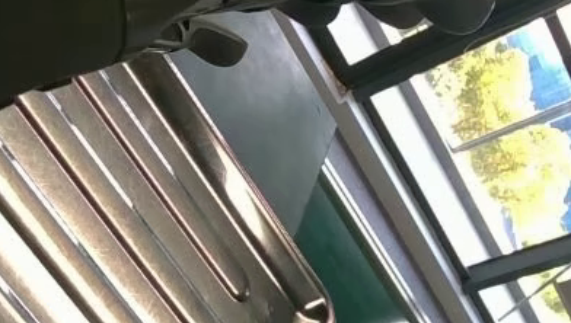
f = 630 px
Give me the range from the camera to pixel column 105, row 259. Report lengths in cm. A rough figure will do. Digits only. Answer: 29
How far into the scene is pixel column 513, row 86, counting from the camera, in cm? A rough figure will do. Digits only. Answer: 270
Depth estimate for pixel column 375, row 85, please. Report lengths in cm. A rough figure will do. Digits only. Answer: 278
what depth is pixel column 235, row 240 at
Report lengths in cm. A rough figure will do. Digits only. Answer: 40
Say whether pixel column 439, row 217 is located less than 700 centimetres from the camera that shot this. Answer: yes
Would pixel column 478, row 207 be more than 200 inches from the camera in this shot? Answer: no
